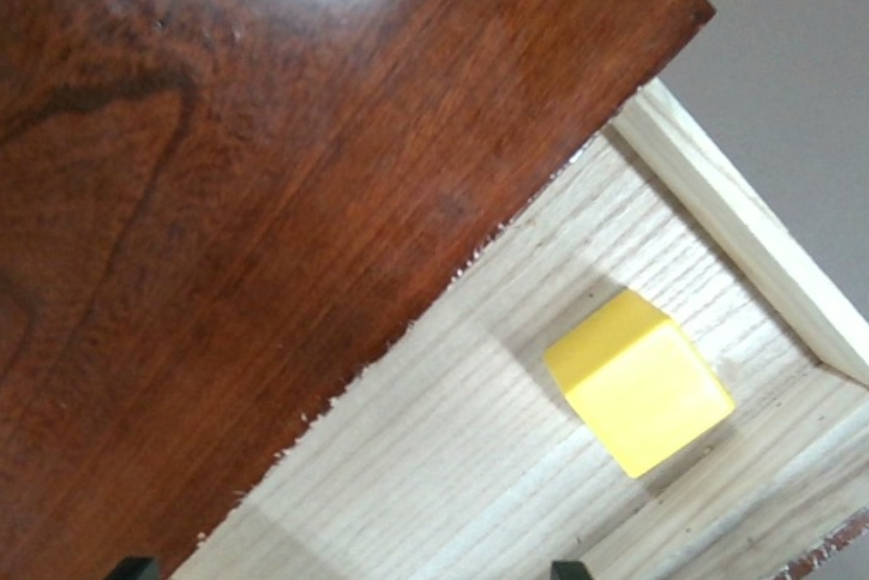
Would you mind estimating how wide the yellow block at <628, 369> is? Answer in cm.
4.9 centimetres
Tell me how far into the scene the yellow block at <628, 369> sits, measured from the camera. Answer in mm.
251 millimetres
